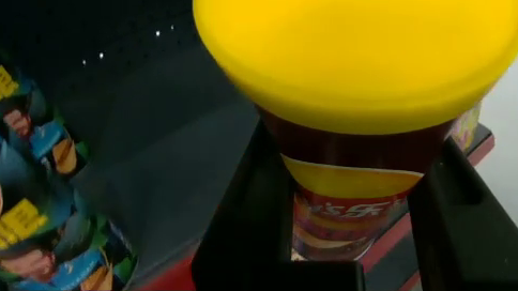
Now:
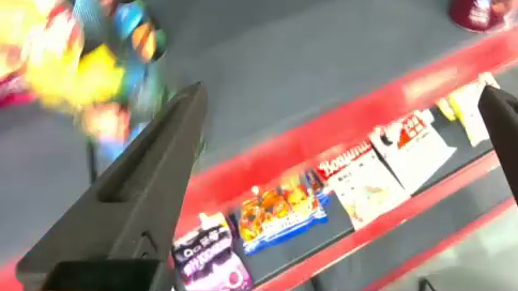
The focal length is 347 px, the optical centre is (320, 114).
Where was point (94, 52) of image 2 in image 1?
[17, 206]
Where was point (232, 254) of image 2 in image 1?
out of view
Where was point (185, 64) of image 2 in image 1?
[111, 174]
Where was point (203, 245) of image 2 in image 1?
out of view
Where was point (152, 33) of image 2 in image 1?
[72, 148]
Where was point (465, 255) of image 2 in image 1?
out of view
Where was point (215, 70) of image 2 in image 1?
[143, 176]
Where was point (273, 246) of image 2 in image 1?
out of view
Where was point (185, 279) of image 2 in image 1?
out of view
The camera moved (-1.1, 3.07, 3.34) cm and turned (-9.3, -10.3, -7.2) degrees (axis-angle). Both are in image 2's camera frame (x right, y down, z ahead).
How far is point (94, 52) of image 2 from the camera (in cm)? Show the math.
Same point in image 1: (17, 206)
Lens distortion: small
Corrected for the turn = (17, 206) rotated by (9.3, 10.3, 7.2) degrees = (113, 111)
Parallax in y = 111 - 52 = 59 px
Pixels from centre = 111 - 114 = -3 px
Depth = (focal length × move down - pixels from centre × move ahead) / parallax = (347 × 3.07 - (-3) × 3.34) / 59 = (1065.29 - (-10.02)) / 59 = 1075.31 / 59 = 18.2 cm
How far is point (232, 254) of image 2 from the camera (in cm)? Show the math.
Same point in image 1: out of view, so can't triangulate
Depth by eye ≈ 62.8 cm
